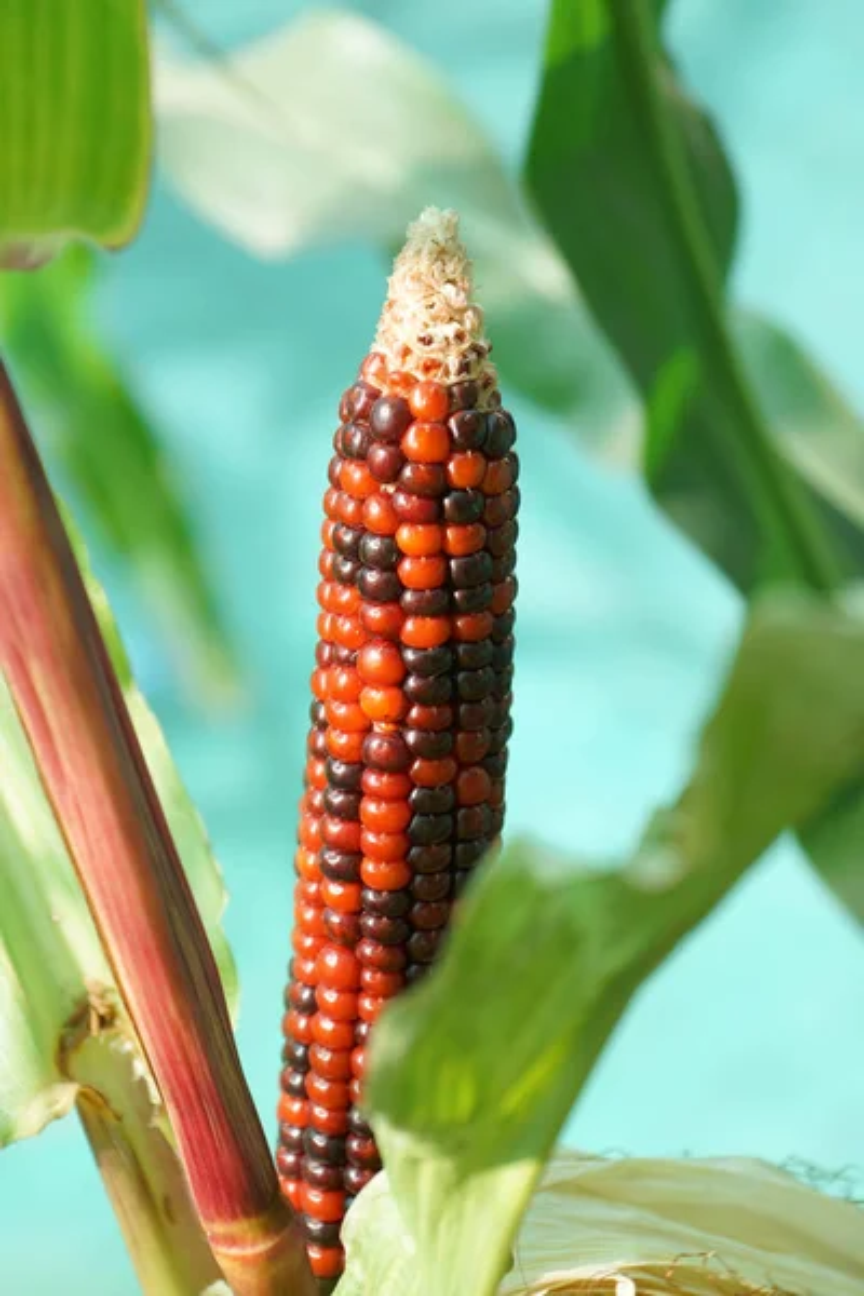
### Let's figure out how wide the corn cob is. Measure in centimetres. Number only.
3.3

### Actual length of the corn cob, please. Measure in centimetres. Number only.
18.0

